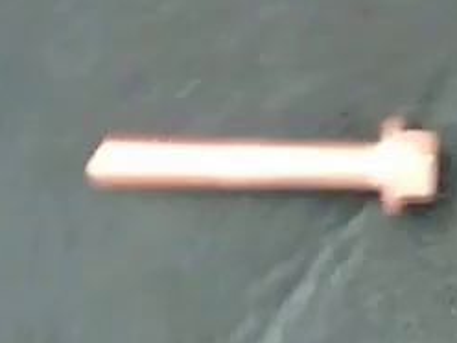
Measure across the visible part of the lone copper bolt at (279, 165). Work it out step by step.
Actual size ≈ 7.4 cm
Edge pixels: (85, 165), (439, 165)
Size in the image = 439 - 85 = 354 px
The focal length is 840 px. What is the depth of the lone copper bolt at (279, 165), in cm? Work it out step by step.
Distance from the camera = focal length * actual size / size in the image = 840 * 7.4 / 354 = 17.6 cm
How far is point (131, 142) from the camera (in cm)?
17.6
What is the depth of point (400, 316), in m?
0.187
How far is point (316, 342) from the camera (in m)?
0.191
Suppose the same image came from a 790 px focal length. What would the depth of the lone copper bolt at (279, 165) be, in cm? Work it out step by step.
Distance from the camera = focal length * actual size / size in the image = 790 * 7.4 / 354 = 16.5 cm
